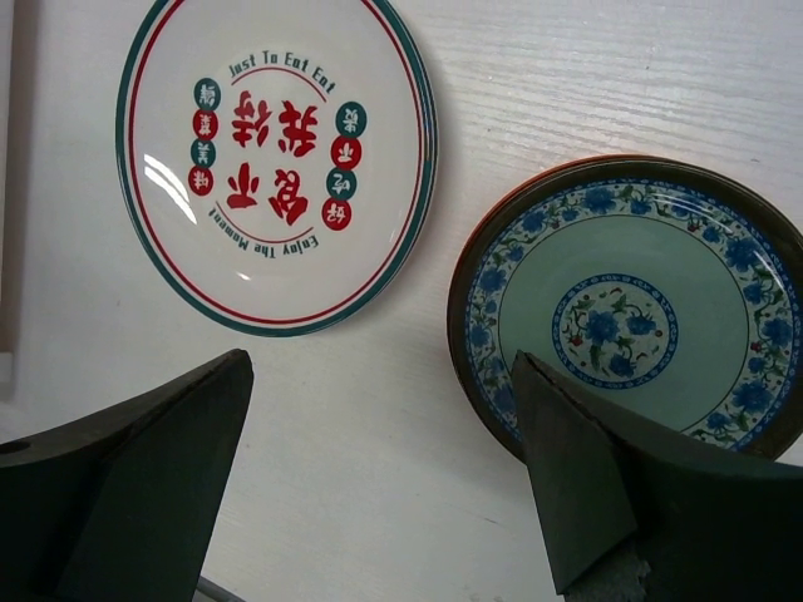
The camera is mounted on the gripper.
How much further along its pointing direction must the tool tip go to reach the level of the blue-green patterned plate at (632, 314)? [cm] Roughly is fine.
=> 6 centimetres
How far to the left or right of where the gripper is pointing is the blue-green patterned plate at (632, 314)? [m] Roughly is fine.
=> 0.11 metres to the right
